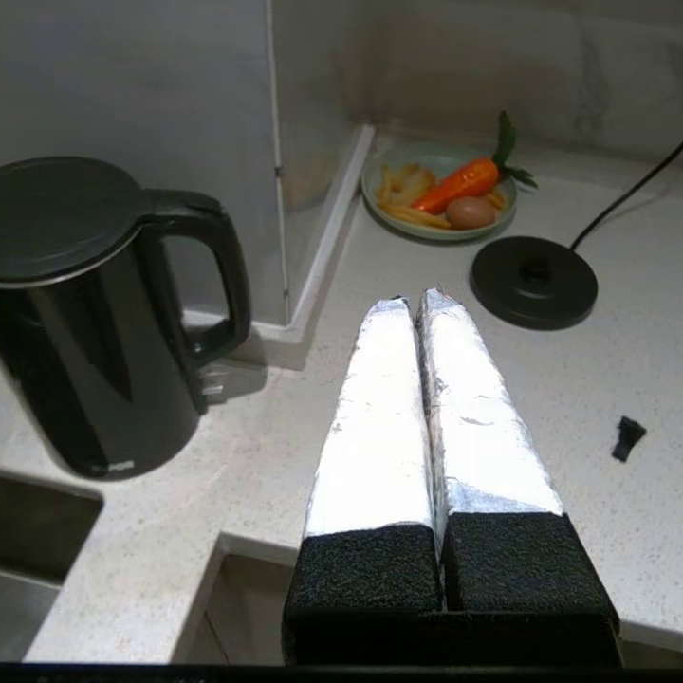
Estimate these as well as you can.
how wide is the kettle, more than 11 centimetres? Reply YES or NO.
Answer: YES.
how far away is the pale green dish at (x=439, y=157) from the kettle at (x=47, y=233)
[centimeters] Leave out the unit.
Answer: 58.2
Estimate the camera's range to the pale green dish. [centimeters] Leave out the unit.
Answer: 83.4
